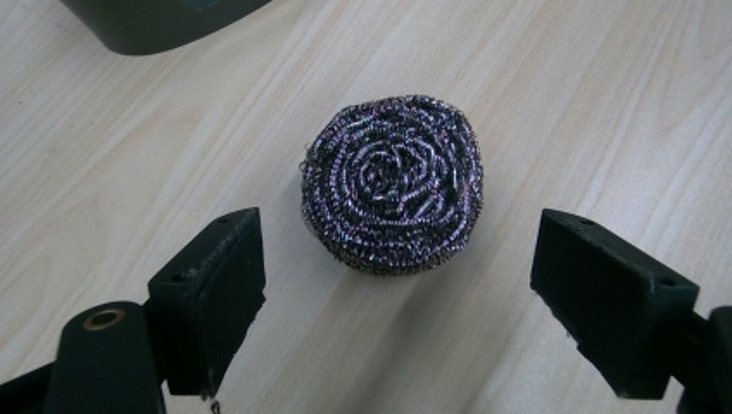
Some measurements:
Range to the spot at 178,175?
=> about 15.7 centimetres
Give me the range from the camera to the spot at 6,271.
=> about 15.1 centimetres
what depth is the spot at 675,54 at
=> about 15.5 centimetres
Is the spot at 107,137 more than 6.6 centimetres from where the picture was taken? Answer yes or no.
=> yes
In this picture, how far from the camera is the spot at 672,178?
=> about 14.1 centimetres
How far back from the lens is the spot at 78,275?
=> about 14.8 centimetres
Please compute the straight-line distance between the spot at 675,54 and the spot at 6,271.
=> about 28.9 centimetres
